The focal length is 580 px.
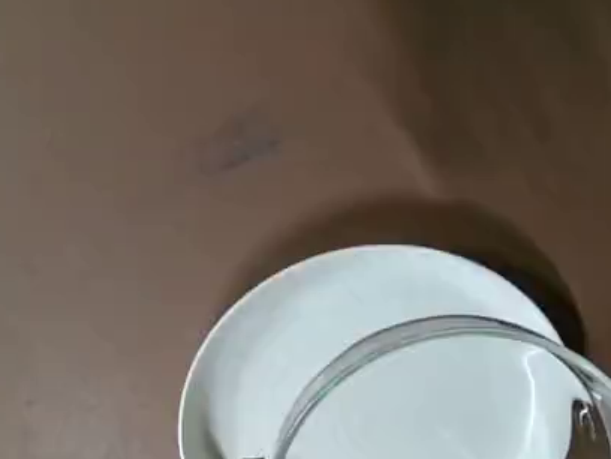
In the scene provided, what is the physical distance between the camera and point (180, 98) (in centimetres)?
24.6

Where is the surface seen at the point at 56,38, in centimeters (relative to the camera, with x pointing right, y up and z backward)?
(-10.0, 7.6, -24.0)

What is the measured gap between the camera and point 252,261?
260 millimetres

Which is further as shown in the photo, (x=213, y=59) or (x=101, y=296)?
(x=101, y=296)

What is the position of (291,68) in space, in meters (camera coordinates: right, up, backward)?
(-0.006, 0.065, -0.244)

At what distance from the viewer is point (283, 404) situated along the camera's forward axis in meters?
0.27

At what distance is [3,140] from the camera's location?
24.8 centimetres

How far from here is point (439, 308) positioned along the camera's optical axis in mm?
262

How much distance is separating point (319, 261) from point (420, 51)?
0.10 metres

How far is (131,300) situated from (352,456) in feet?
0.43

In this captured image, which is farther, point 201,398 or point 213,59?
point 201,398

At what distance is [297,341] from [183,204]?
0.263 feet

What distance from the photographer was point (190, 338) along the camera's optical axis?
0.27m

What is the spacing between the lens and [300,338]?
0.27 meters

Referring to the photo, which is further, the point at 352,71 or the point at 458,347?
the point at 458,347

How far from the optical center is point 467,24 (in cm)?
24.1

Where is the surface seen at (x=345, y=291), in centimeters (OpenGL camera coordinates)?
(1.8, -2.8, -25.8)

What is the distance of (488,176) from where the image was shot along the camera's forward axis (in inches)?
10.00

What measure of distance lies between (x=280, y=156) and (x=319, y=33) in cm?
5.1

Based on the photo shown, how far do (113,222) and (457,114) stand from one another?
15.5 cm

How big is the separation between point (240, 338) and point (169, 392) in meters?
0.05
